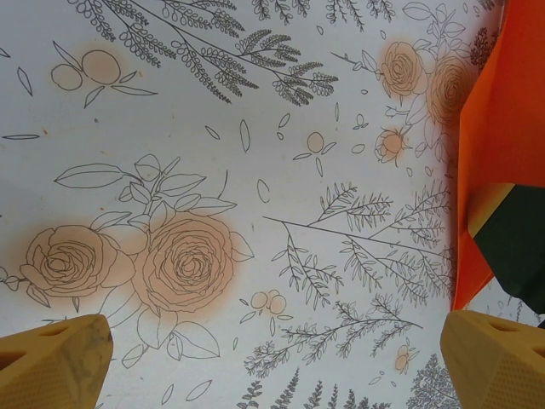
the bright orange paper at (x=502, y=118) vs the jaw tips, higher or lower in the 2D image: higher
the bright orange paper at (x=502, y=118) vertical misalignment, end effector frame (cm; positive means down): -3.2
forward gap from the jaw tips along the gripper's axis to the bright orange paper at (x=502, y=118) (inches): 5.5
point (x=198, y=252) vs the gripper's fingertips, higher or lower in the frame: higher
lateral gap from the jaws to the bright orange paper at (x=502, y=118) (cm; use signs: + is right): 14.1
